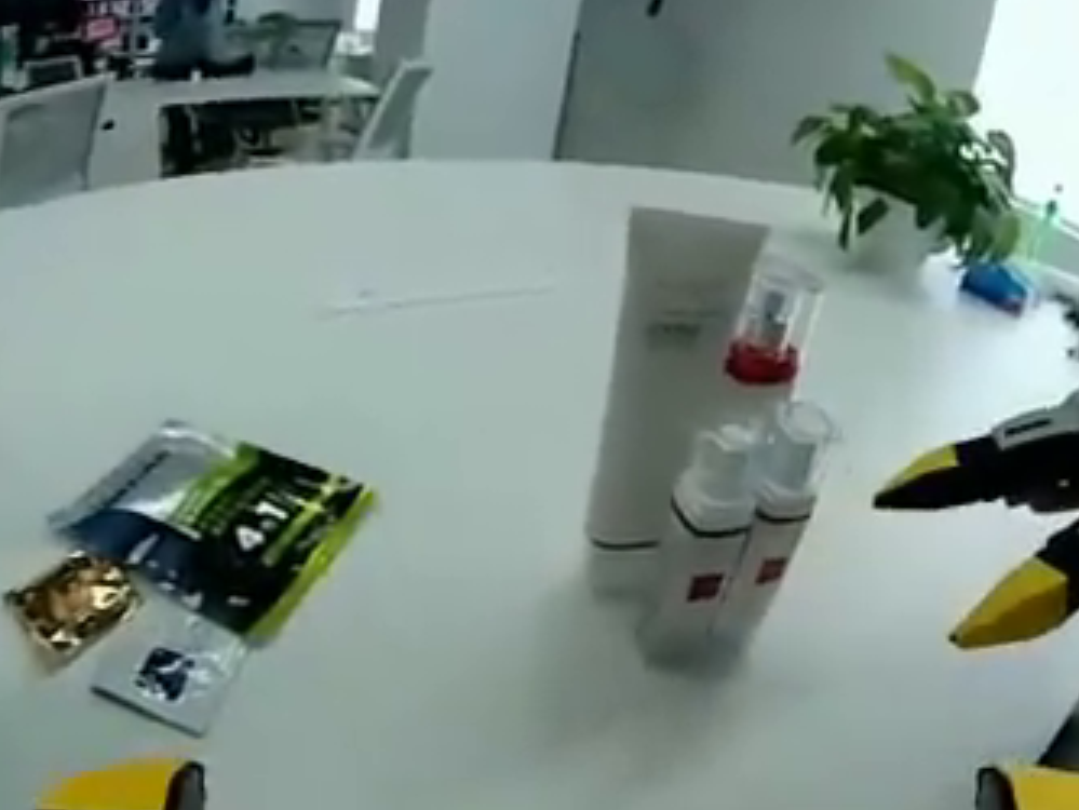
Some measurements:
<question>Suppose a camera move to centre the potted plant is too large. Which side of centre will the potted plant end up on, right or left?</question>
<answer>left</answer>
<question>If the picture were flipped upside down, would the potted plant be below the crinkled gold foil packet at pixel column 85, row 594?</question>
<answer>yes</answer>
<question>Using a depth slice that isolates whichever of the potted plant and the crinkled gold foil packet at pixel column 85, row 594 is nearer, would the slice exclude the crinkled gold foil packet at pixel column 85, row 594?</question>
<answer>no</answer>
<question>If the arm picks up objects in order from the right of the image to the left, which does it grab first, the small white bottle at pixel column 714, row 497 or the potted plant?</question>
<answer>the potted plant</answer>
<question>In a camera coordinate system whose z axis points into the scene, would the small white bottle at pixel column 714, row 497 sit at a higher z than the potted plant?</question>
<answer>no</answer>
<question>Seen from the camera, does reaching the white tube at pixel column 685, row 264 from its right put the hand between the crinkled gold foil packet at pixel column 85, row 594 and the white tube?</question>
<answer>no</answer>
